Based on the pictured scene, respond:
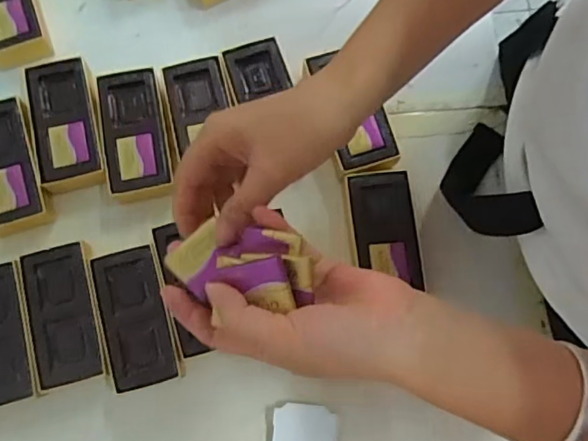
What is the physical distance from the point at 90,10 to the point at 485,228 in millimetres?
422

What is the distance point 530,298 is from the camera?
50.4 centimetres

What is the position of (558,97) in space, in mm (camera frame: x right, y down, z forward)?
(152, -71, 326)

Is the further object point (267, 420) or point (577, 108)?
point (267, 420)

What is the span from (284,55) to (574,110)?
277 millimetres

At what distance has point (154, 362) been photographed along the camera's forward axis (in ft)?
1.447

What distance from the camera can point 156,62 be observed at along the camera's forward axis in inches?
20.86

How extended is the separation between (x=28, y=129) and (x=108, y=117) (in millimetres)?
71

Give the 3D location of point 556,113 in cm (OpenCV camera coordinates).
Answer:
(15.3, -6.3, 33.2)

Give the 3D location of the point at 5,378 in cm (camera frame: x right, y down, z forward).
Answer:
(-23.1, 12.7, 42.5)

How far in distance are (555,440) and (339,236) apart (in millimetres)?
286

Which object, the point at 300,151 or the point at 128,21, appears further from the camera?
the point at 128,21

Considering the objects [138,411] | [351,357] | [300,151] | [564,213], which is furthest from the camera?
[138,411]

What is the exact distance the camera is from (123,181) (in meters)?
0.468

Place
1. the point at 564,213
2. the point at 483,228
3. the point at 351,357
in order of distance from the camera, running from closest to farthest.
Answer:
the point at 351,357 < the point at 564,213 < the point at 483,228

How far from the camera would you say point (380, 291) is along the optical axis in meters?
0.278

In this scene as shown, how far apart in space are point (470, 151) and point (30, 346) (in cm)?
41.9

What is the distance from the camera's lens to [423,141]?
0.524m

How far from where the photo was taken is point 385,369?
0.264 metres

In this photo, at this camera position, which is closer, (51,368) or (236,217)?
(236,217)

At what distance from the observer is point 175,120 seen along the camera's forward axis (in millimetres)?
483

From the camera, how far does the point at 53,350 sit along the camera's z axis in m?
0.434

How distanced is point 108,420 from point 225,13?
39.4 cm
